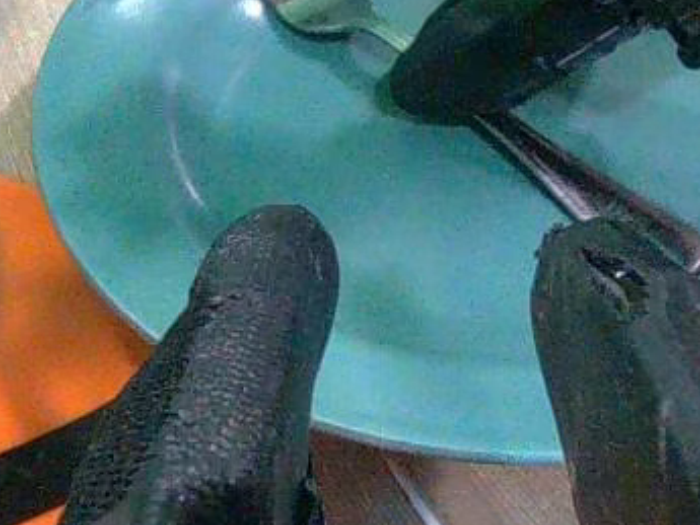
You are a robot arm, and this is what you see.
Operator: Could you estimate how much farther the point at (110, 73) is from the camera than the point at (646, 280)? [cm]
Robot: 14.1 cm
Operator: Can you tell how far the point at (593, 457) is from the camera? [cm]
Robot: 8.0 cm
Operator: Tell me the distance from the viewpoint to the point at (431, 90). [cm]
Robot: 21.2 cm
